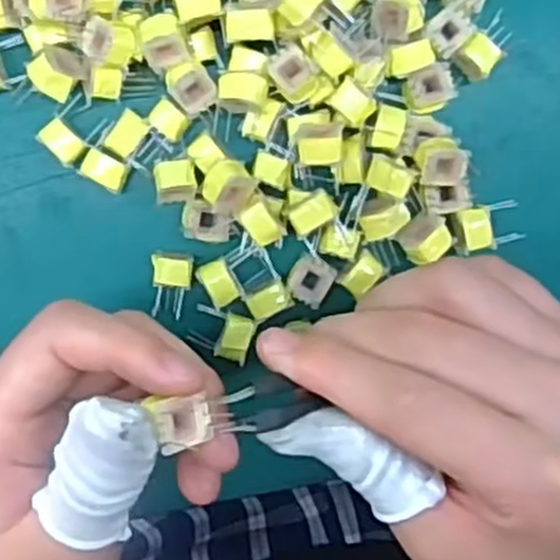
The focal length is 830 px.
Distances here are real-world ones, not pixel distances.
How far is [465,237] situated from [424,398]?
0.100m

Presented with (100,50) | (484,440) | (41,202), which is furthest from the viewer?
(41,202)

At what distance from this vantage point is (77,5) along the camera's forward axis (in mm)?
265

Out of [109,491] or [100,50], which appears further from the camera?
[100,50]

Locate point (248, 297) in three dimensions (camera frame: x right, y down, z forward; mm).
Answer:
(-11, 6, 301)

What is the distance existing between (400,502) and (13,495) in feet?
0.346

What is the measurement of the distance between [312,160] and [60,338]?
11.0 cm

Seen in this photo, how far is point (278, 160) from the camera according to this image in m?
0.289

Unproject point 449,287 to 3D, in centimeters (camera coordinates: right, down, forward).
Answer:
(4.7, 0.2, 23.4)

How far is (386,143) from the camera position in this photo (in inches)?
11.56

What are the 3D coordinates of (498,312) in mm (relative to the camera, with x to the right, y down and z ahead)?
(60, 9, 233)

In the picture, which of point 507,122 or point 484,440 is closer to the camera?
point 484,440

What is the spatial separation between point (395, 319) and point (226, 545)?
0.215 m

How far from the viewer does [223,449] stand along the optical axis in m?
0.222

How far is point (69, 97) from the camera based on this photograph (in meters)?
0.287

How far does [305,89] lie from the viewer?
283mm

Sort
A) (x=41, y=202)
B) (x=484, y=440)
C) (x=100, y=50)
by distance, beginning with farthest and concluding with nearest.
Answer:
(x=41, y=202) → (x=100, y=50) → (x=484, y=440)

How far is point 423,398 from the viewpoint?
21.5 centimetres

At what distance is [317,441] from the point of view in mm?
228

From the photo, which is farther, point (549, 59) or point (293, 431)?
point (549, 59)

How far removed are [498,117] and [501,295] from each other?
9.6cm

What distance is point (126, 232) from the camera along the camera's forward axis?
0.997 ft
